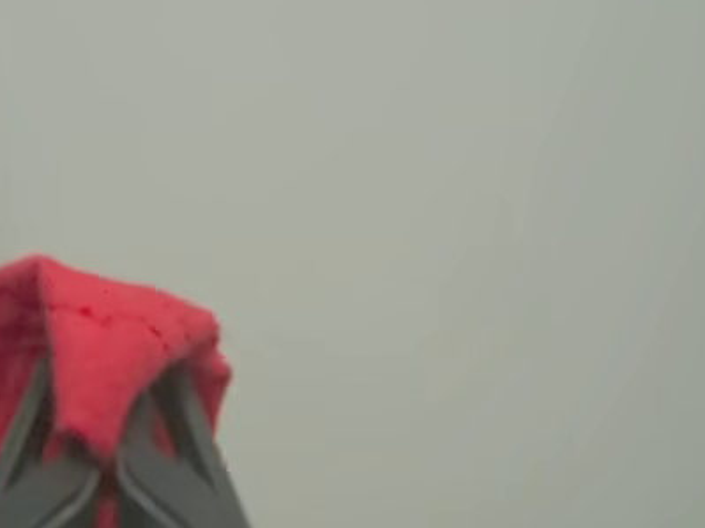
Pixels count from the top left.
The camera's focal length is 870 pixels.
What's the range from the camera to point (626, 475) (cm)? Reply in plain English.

The range from the camera to point (626, 475) is 59.4cm.

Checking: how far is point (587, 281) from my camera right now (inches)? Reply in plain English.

Along the camera's viewing axis, point (587, 281) is 23.6in out.

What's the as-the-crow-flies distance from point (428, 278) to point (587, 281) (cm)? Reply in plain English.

Between point (428, 278) and point (587, 281), the distance is 9.8cm.

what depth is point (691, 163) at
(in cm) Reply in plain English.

From where the picture was taken, point (691, 163) is about 57.4cm away.

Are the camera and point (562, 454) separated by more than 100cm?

No.

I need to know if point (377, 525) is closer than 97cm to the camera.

Yes.

